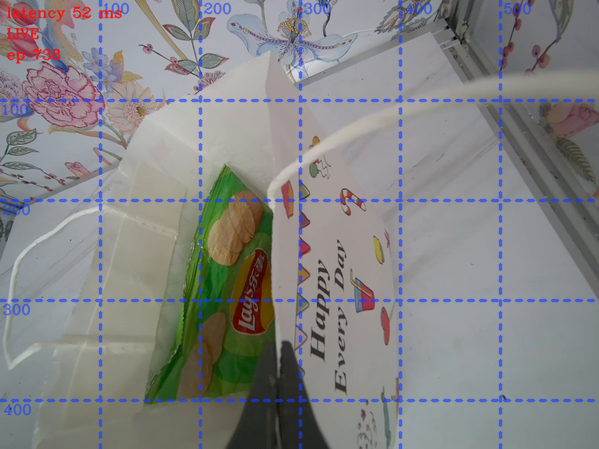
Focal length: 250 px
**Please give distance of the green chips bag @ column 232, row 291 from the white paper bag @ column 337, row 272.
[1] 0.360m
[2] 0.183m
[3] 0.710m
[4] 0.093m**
[4] 0.093m

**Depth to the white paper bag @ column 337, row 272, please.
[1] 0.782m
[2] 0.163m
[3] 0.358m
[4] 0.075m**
[2] 0.163m

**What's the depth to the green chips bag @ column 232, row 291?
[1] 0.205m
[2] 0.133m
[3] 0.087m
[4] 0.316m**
[1] 0.205m

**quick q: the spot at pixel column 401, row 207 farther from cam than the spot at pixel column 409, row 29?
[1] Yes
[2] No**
[2] No

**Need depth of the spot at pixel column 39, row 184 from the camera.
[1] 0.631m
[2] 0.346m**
[1] 0.631m

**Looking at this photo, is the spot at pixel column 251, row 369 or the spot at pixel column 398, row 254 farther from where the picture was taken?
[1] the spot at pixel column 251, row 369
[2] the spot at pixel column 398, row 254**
[2] the spot at pixel column 398, row 254

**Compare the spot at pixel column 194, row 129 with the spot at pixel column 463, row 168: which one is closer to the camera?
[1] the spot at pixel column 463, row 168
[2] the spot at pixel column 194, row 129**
[2] the spot at pixel column 194, row 129

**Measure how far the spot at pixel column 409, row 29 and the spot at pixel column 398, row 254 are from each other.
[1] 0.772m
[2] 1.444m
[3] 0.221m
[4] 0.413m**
[4] 0.413m

